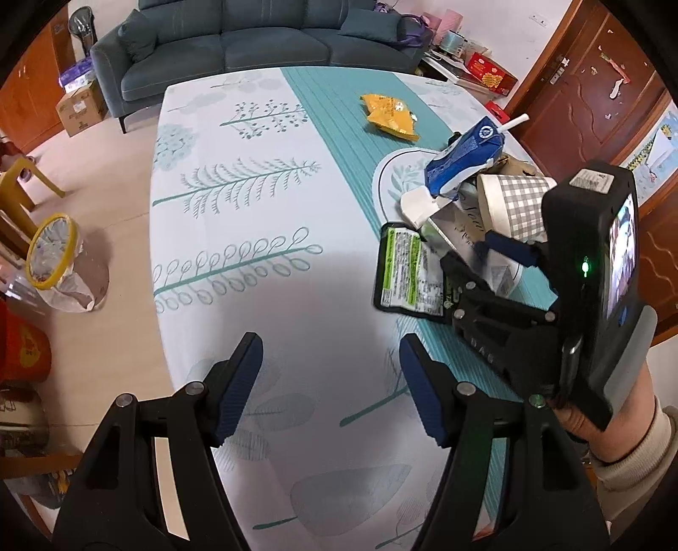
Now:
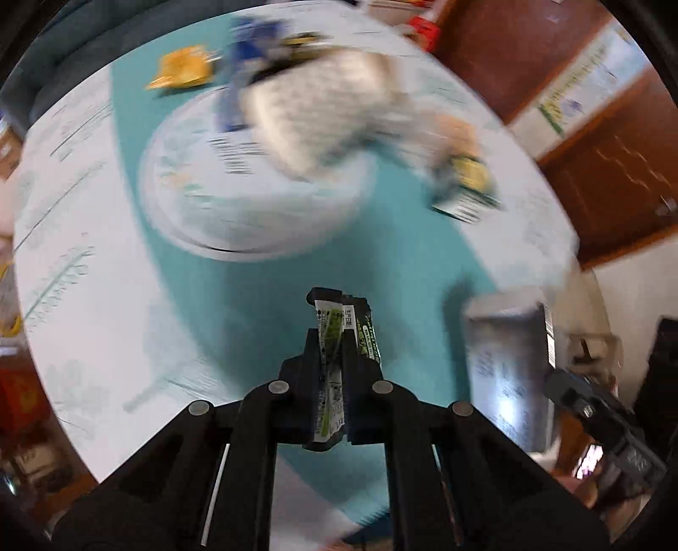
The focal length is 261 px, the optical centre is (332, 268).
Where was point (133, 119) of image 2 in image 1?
[345, 140]
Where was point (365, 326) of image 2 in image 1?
hidden
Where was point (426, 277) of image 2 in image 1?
hidden
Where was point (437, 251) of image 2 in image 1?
hidden
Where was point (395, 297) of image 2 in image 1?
hidden
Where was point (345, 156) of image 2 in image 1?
hidden
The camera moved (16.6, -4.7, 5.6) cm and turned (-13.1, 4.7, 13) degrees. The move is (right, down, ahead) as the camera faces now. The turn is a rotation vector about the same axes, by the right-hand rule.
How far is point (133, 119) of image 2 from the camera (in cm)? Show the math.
Match in image 1: (345, 140)
Lens distortion: too large to triangulate
Depth by eye ≈ 18.2 cm
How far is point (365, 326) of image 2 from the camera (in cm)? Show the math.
Match in image 1: hidden, so can't triangulate
Depth by eye ≈ 13.7 cm
